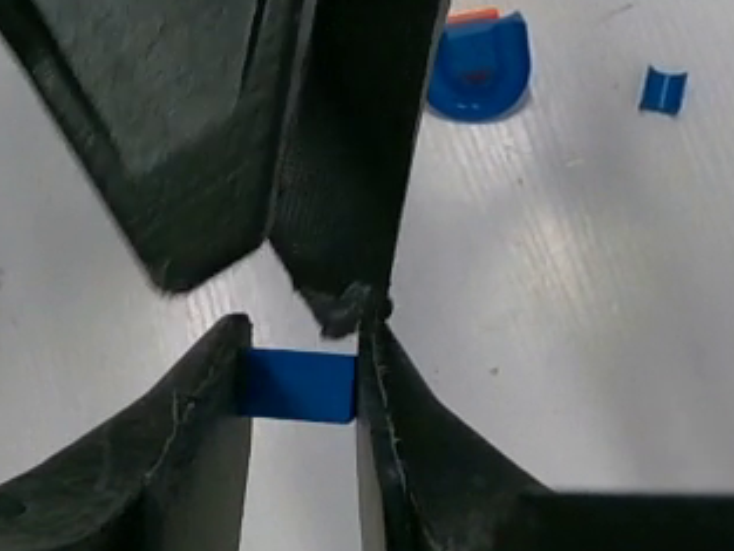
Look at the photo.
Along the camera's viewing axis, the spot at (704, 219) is 37 cm out.
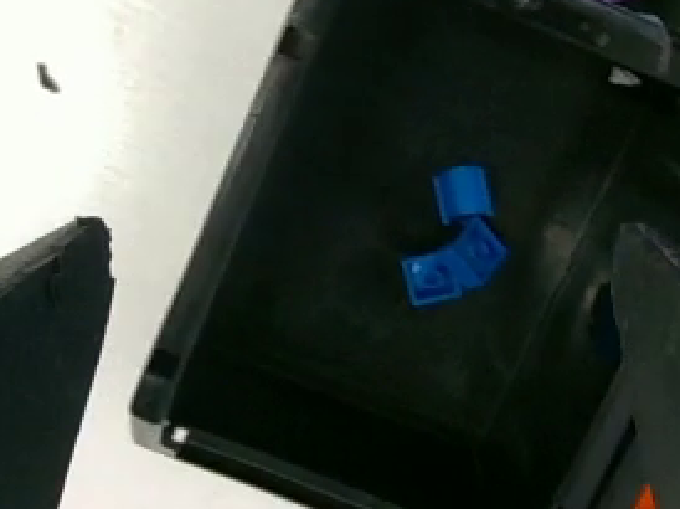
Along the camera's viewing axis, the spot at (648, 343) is 13 cm out.
